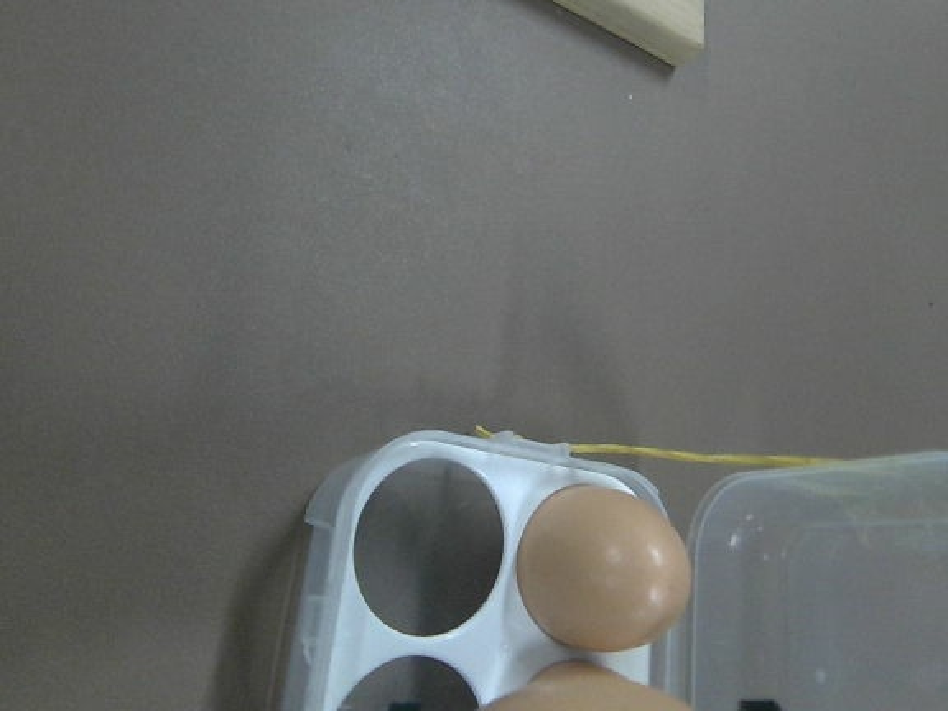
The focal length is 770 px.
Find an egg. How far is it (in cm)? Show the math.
Location: (601, 563)
Edge pixels: (517, 568), (688, 568)
Size in the image = 688 − 517 = 171 px
Physical size ≈ 4.4 cm
Distance = focal length × physical size ÷ size in the image = 770 × 4.4 ÷ 171 = 19.8 cm
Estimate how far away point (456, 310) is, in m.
0.246
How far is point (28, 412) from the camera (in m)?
0.177
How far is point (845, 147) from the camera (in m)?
0.398
